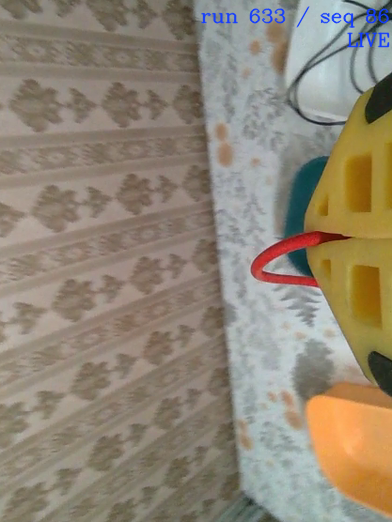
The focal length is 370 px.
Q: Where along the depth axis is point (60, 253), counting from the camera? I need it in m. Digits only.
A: 0.53
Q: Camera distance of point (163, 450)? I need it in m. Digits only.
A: 0.72
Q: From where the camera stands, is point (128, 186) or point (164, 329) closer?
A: point (128, 186)
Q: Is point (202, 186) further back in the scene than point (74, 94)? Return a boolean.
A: true
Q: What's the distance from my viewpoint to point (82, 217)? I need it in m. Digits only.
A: 0.54
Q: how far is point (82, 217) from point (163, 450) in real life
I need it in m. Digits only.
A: 0.48
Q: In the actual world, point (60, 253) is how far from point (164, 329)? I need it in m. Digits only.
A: 0.25
